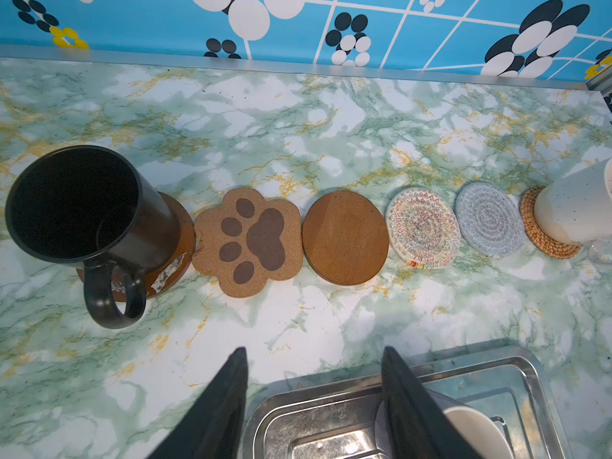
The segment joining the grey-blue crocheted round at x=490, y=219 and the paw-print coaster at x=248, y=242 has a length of 0.334 meters.
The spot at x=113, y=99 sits 0.316 meters from the camera.
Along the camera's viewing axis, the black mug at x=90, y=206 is 0.237 meters out.
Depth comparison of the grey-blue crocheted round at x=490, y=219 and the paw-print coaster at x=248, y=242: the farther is the grey-blue crocheted round.
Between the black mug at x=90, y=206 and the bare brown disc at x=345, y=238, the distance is 0.260 meters.
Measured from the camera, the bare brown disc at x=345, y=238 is 0.314 meters away.
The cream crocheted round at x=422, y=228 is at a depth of 0.339 meters.
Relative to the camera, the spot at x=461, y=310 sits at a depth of 0.325 meters.
